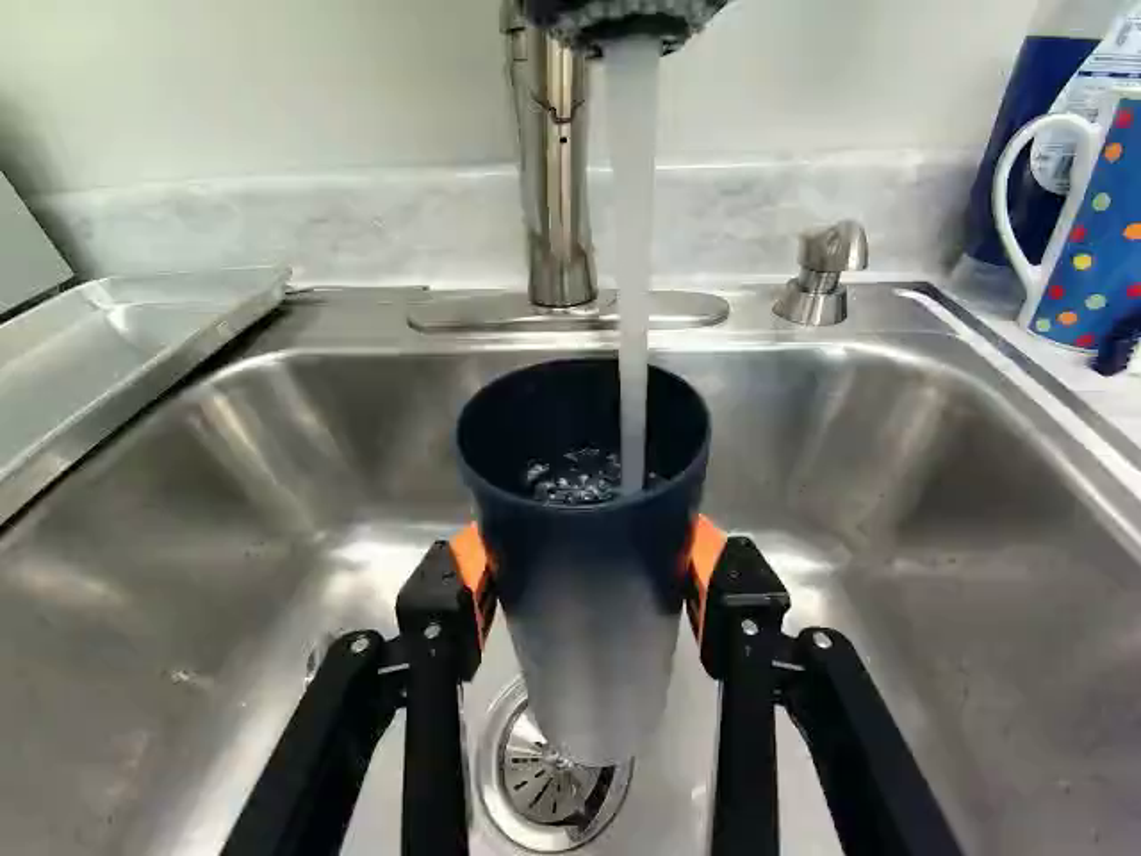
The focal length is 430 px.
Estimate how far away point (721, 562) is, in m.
0.134
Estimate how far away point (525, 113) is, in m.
0.254
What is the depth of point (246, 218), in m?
0.394
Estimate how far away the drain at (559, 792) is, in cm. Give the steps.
Actual size ≈ 10.4 cm
Opposite edges: (483, 736), (604, 826)
Size in pixels = sqrt((604 - 483)^2 + (826 - 736)^2) = 151 px
Depth = focal length * actual size / size in pixels = 430 * 10.4 / 151 = 29.6 cm
